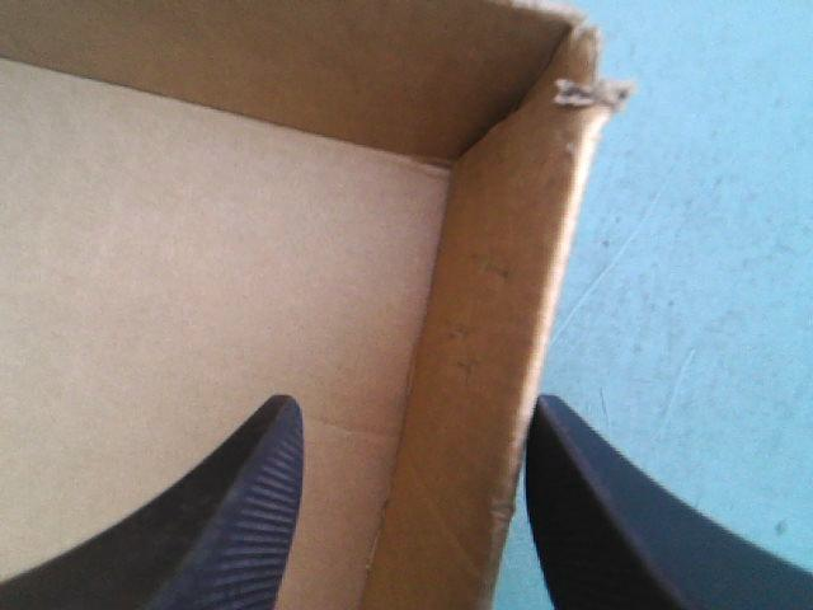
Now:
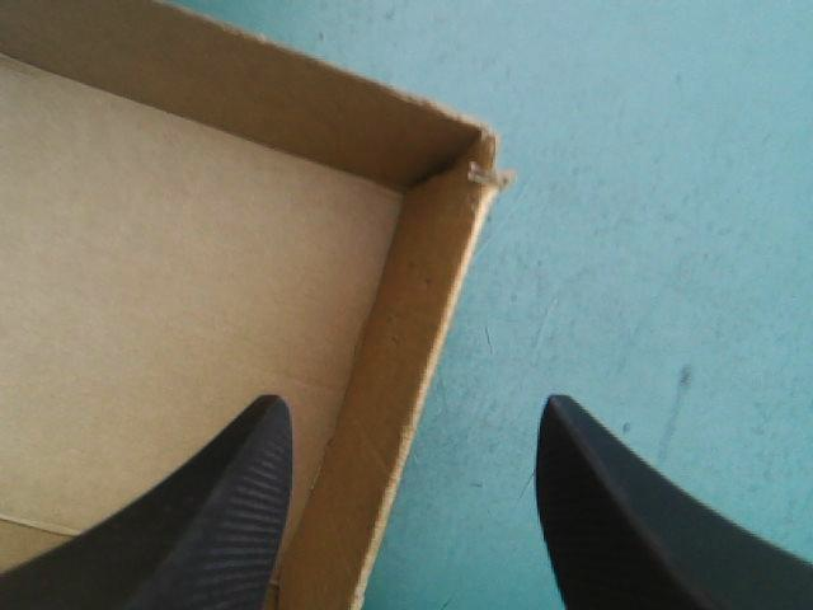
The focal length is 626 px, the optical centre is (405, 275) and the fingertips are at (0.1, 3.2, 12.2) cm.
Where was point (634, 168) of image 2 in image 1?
[794, 178]
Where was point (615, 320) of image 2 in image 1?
[768, 383]
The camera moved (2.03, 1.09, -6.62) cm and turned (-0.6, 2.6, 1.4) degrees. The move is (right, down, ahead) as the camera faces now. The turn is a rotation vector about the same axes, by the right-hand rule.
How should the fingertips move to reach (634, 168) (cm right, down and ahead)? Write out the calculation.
Same point in image 1: (794, 178)
Lens distortion: small
Corrected for the turn = (794, 178) rotated by (0.6, -2.6, -1.4) degrees = (754, 165)
Parallax in x = 754 - 634 = 120 px
Pixels from centre = 754 - 405 = 349 px
Depth = (focal length × move right - pixels from centre × move ahead) / parallax = (626 × 2.03 - 349 × (-6.62)) / 120 = (1270.78 - (-2310.38)) / 120 = 3581.16 / 120 = 29.8 cm
Right of the camera = (x - centre x) × depth / focal length = (634 - 405) × 29.8 / 626 = 10.9 cm
Down from the camera = (y - centre y) × depth / focal length = (168 - 275) × 29.8 / 626 = -5.1 cm
Offset = (right, down, depth) - fingertips = (10.9, -5.1, 29.8) - (0.1, 3.2, 12.2) = (10.8, -8.3, 17.6) cm
Between the fingers? no
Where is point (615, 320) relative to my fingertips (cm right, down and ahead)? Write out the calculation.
Same point in image 1: (768, 383)
Lens distortion: small
Corrected for the turn = (768, 383) rotated by (0.6, -2.6, -1.4) degrees = (733, 365)
Parallax in x = 733 - 615 = 118 px
Pixels from centre = 733 - 405 = 328 px
Depth = (focal length × move right - pixels from centre × move ahead) / parallax = (626 × 2.03 - 328 × (-6.62)) / 118 = (1270.78 - (-2171.36)) / 118 = 3442.14 / 118 = 29.2 cm
Right of the camera = (x - centre x) × depth / focal length = (615 - 405) × 29.2 / 626 = 9.8 cm
Down from the camera = (y - centre y) × depth / focal length = (320 - 275) × 29.2 / 626 = 2.1 cm
Offset = (right, down, depth) - fingertips = (9.8, 2.1, 29.2) - (0.1, 3.2, 12.2) = (9.7, -1.1, 17.0) cm
Between the fingers? no
